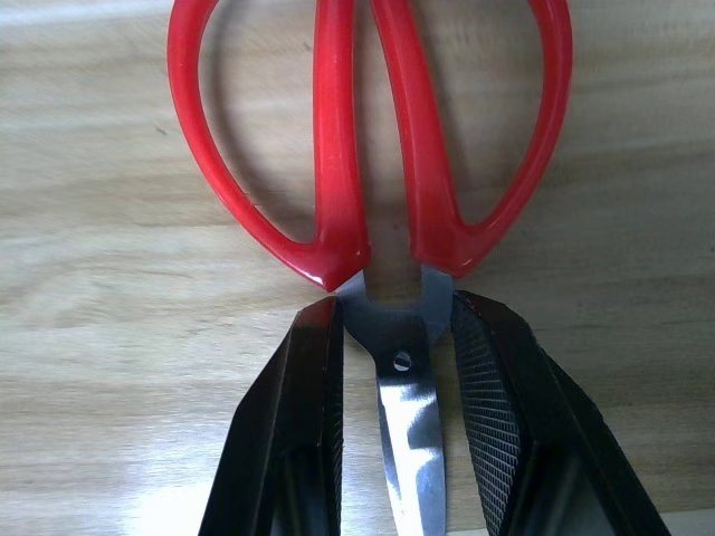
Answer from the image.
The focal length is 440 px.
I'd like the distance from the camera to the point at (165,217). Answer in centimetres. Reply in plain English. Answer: I'd say 11.1cm.
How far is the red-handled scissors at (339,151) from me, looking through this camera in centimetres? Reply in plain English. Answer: I'd estimate 9.9cm.
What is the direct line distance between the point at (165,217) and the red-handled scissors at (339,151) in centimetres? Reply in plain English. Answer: Around 4.8cm, point to point.
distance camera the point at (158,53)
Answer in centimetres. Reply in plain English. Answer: Maybe 11.3cm.
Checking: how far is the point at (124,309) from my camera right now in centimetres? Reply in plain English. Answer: It's about 11.2cm away.
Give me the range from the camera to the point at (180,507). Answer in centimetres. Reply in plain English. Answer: 10.9cm or so.
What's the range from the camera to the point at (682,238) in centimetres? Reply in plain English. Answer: Close to 10.7cm.
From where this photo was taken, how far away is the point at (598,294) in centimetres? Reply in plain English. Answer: The depth is 10.6cm.
